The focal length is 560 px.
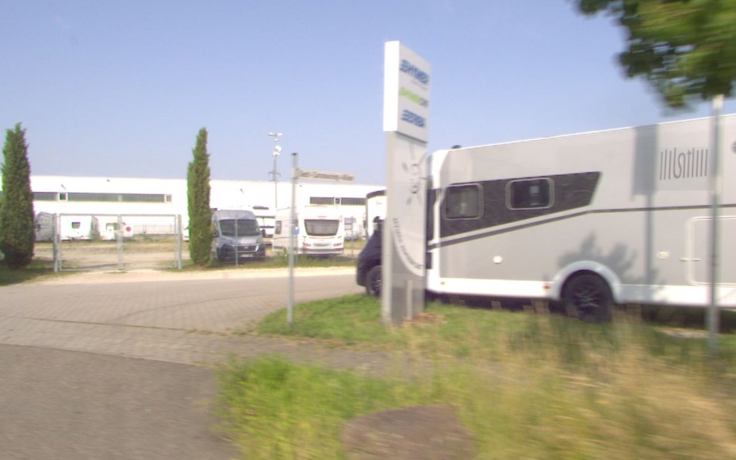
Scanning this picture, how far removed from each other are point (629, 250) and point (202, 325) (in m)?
6.34

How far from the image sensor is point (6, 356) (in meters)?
6.94

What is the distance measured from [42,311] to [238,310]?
3624 mm

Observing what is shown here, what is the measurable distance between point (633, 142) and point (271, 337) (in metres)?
5.62

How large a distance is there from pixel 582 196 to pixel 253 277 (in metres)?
12.1

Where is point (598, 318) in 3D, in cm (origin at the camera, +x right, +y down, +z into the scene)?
(336, 123, 800)

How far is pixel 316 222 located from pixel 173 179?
201 feet

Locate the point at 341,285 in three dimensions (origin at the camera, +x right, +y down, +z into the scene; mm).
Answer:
(-658, 1363, 14432)

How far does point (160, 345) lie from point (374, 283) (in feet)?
14.9

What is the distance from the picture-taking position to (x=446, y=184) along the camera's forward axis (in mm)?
9767

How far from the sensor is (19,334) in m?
8.33

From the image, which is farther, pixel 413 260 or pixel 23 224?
pixel 23 224

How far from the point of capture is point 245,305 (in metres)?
10.8

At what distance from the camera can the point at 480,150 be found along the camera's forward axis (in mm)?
9330

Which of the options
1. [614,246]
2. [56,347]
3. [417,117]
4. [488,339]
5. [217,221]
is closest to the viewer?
[488,339]

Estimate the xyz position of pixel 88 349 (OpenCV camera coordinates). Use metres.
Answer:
(-3.46, 1.43, 7.19)

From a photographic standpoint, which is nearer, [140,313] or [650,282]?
[650,282]

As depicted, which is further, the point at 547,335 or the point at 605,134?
the point at 605,134

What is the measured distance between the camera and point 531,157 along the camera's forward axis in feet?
28.8

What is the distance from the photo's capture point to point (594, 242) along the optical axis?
319 inches

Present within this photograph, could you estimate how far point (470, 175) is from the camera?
9451mm

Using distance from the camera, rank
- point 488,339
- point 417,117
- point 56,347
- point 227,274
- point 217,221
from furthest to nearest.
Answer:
point 217,221
point 227,274
point 417,117
point 56,347
point 488,339

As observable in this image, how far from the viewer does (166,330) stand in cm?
831
